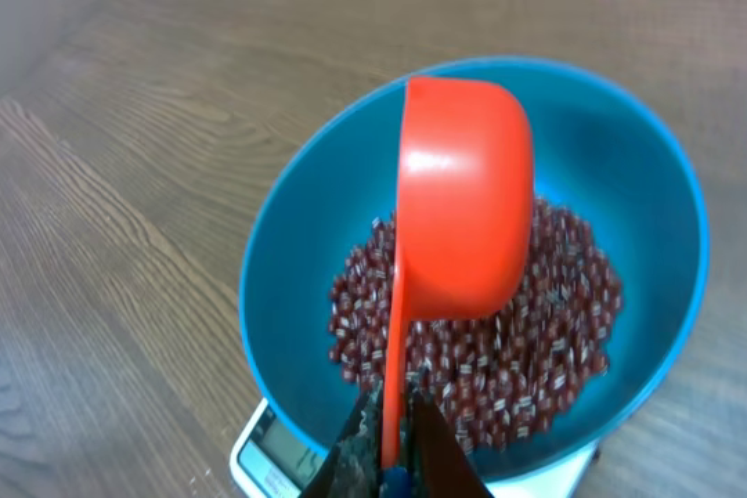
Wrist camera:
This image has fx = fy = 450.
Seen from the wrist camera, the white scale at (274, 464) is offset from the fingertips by 6.9 centimetres left.
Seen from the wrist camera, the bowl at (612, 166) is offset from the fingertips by 8.2 centimetres right.
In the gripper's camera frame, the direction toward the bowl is up.
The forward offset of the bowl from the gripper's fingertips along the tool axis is 10.7 centimetres.
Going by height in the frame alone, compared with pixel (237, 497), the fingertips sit higher.
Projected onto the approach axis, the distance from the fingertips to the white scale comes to 9.1 centimetres.
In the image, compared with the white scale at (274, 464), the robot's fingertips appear higher.
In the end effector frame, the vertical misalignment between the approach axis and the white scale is 12.7 centimetres down.
